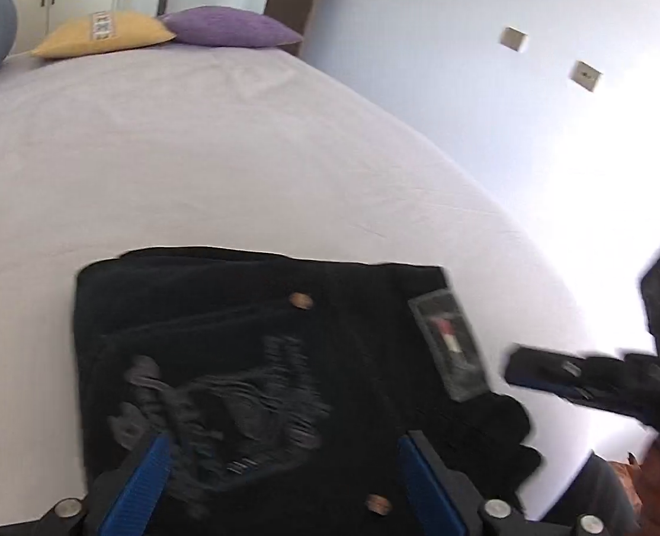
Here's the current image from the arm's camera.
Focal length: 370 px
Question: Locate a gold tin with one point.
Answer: I'd need a view that shows the gold tin, and this one doesn't.

Question: Does the photo show a purple pillow? Answer yes or no.
Answer: Yes

Question: Does the photo show a bed? Answer yes or no.
Answer: Yes

